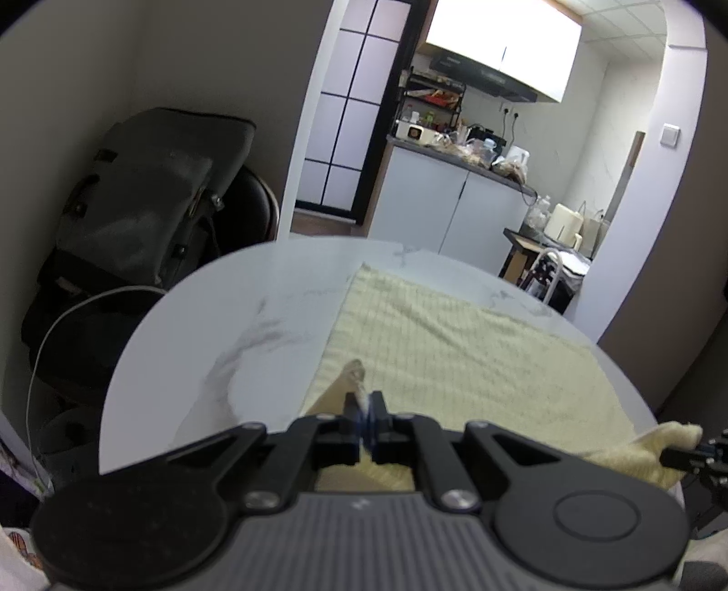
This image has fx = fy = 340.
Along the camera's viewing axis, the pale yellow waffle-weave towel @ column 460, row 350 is 29.9 centimeters out.
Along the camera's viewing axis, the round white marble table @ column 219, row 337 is 23.6 centimeters out.
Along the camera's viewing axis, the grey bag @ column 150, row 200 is 49.4 centimeters out.
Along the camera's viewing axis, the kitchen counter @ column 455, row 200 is 192.7 centimeters out.
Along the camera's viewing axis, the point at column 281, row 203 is 77.6 centimeters out.
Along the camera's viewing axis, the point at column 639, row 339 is 101.3 centimeters out.
